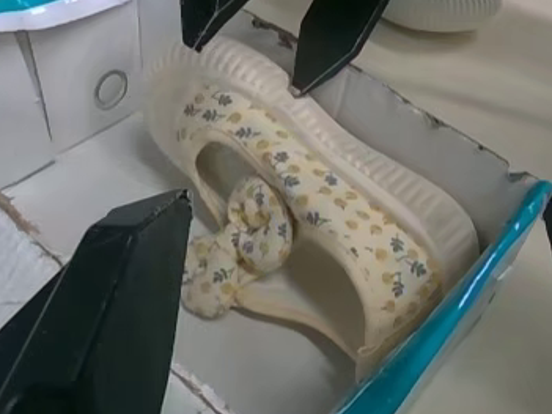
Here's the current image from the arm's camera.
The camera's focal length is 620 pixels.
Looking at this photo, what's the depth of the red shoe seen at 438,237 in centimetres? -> I can't spot any red shoe.
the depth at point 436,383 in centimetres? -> around 25.3 centimetres
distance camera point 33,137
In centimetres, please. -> around 28.8 centimetres
